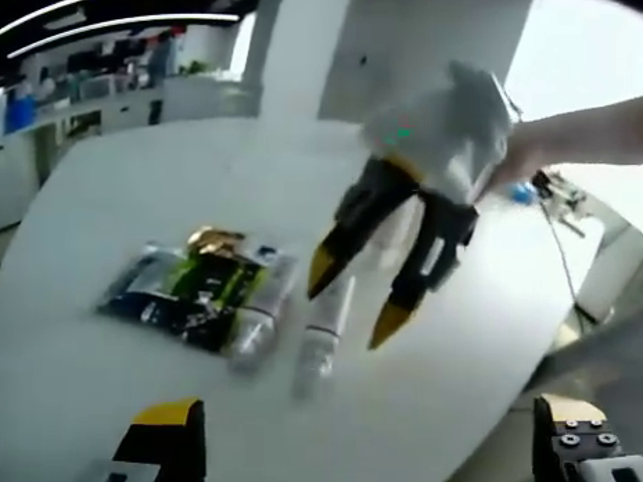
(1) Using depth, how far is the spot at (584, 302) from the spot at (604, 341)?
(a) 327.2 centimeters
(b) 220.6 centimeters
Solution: (b) 220.6 centimeters
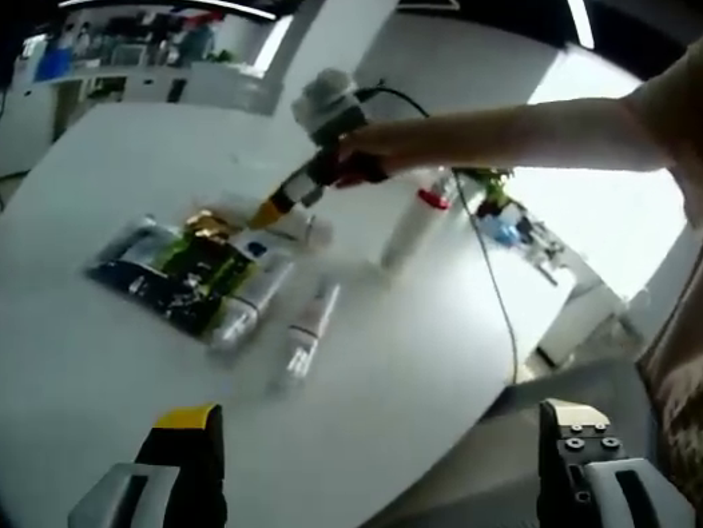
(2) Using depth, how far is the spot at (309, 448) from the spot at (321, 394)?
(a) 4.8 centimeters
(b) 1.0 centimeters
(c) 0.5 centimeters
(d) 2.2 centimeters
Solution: (a) 4.8 centimeters
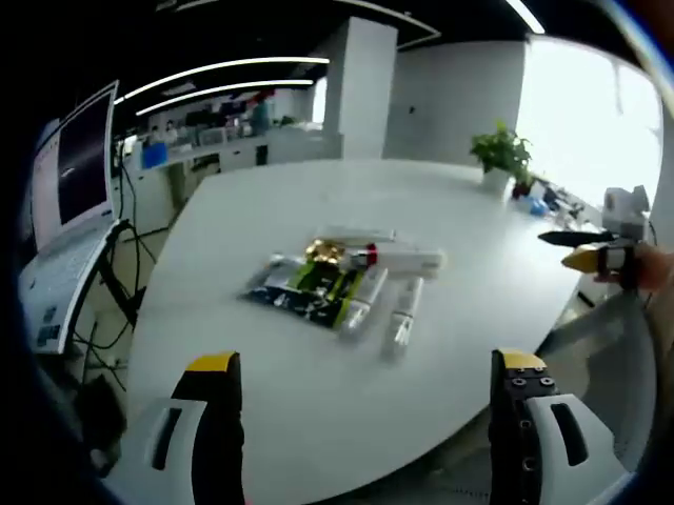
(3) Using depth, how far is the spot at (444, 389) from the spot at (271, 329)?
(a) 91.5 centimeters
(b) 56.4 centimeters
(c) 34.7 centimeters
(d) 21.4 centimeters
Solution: (d) 21.4 centimeters
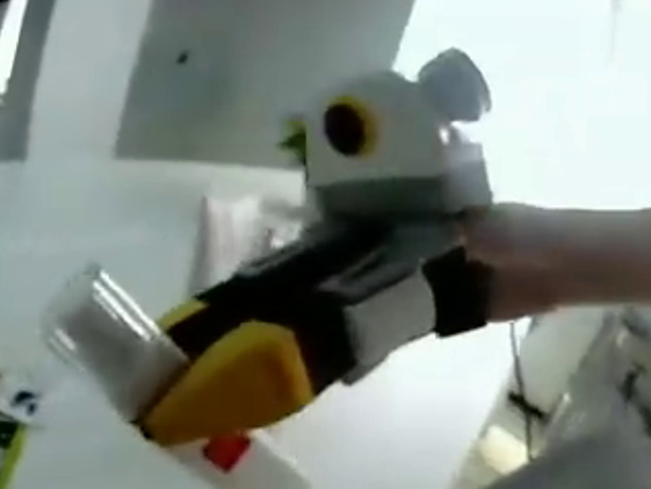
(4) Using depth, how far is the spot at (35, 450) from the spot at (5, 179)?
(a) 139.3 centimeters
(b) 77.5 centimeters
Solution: (b) 77.5 centimeters
